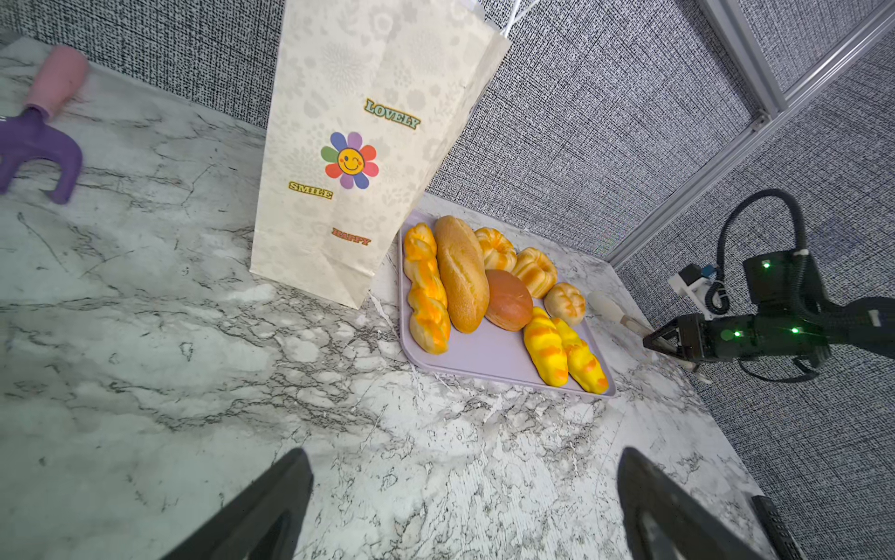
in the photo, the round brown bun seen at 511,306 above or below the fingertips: above
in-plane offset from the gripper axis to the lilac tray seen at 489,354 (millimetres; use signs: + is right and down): 43, 175
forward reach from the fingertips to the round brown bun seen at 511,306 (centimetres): 32
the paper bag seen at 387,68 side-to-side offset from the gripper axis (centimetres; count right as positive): -4
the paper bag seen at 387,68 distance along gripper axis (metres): 0.18
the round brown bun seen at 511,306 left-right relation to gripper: right
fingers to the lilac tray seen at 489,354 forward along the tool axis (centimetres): 27
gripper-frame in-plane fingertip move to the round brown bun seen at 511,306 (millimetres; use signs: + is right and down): 77, 135
